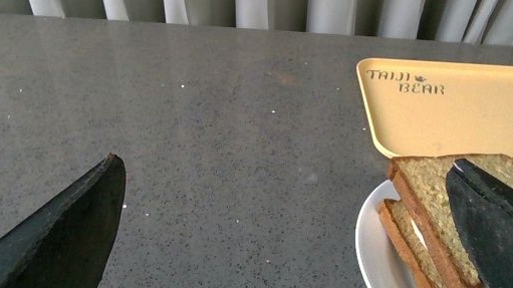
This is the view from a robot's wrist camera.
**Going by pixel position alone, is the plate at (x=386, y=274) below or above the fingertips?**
The plate at (x=386, y=274) appears below the fingertips in the 2D image.

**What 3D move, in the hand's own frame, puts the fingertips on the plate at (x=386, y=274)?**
Head 9.8 cm to the right, 21.0 cm down and 11.4 cm forward.

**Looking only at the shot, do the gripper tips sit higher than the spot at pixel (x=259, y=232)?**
Yes.

